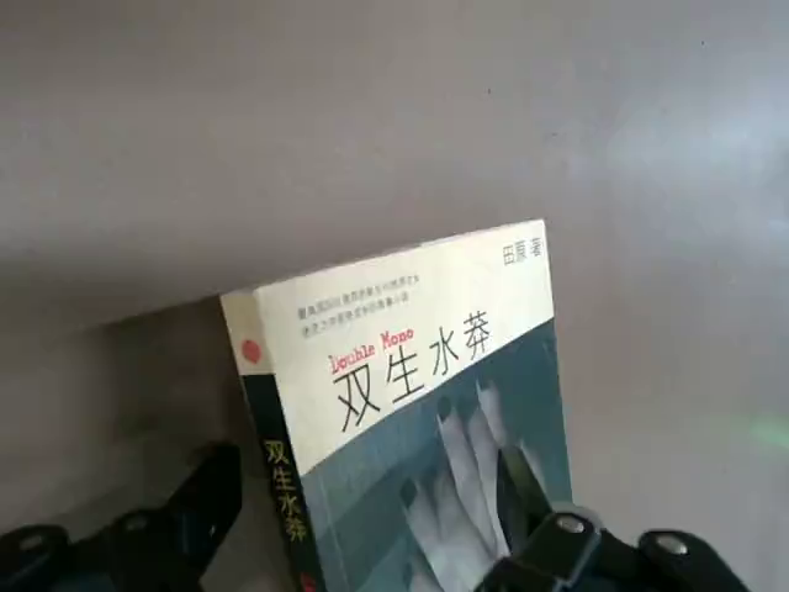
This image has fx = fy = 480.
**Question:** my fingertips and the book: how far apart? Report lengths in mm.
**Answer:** 29

